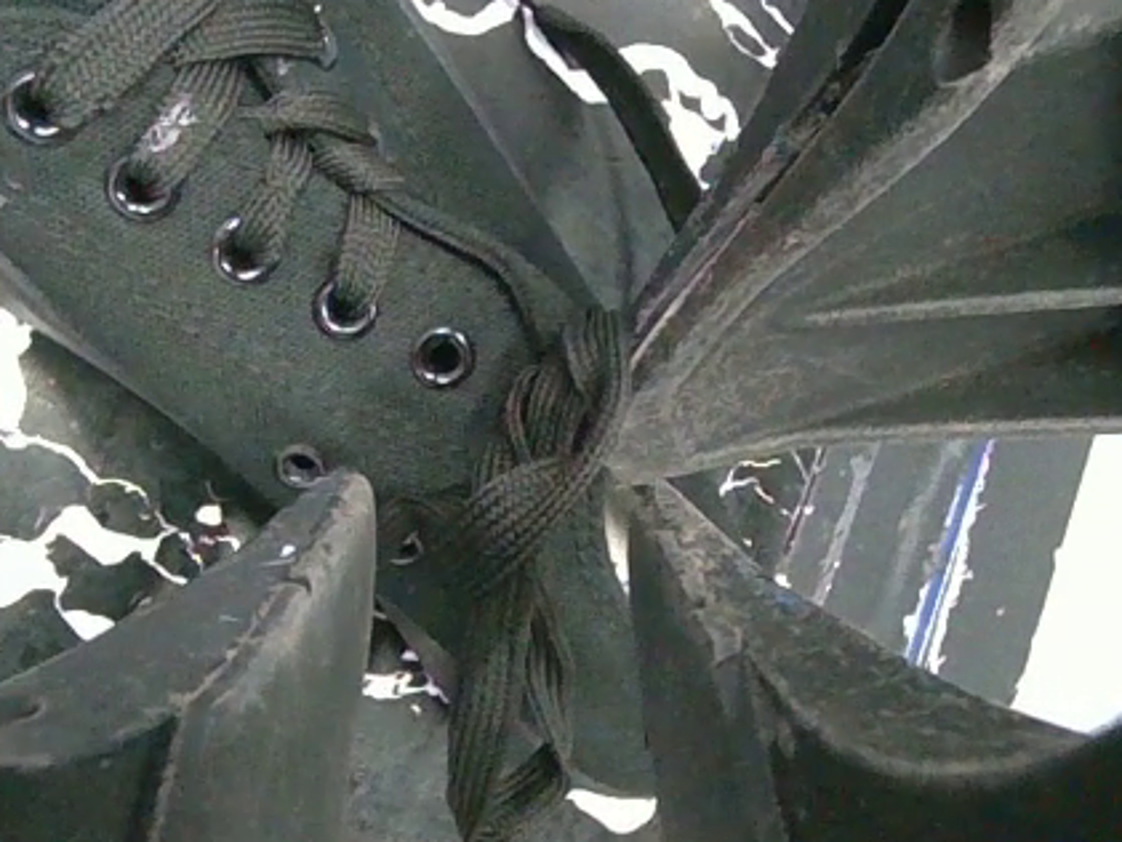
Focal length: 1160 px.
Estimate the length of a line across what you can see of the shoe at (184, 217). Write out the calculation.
Actual span ~ 7.9 cm
Edges: (45, 329), (422, 28)
Span in the image = sqrt((422 - 45)**2 + (329 - 28)**2) = 482 px
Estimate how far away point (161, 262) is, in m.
0.160
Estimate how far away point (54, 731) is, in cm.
6.8
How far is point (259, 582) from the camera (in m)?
0.104
